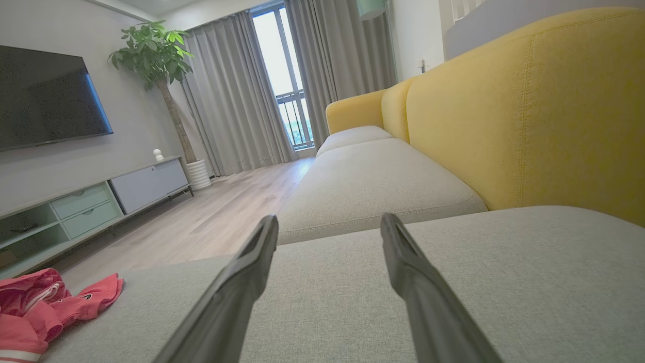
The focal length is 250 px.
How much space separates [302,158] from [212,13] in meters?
2.205

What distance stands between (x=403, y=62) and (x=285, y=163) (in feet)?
6.623

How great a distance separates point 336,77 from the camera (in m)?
3.522

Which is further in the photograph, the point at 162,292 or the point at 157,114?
the point at 157,114

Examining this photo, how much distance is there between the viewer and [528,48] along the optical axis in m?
0.471

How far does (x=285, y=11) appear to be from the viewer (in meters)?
3.506

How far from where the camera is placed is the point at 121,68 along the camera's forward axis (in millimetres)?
2832

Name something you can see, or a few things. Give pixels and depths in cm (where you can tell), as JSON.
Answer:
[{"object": "garment", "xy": [41, 311]}, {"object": "potted plant", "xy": [155, 52], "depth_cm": 283.5}, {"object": "TV cabinet", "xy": [94, 202], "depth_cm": 190.2}]

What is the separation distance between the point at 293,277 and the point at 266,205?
171.6 centimetres

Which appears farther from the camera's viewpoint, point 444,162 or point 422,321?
point 444,162

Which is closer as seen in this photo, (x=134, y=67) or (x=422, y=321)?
(x=422, y=321)

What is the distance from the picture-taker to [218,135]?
391.6 cm

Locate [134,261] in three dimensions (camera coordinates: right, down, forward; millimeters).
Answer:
(-1168, 496, 1531)

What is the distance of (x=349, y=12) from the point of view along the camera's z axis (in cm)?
331.8

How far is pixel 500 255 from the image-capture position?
301mm

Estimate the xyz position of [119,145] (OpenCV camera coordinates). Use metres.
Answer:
(-2.073, -0.364, 2.604)

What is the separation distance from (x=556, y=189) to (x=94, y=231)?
2.593 metres

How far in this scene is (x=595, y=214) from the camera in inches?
14.79
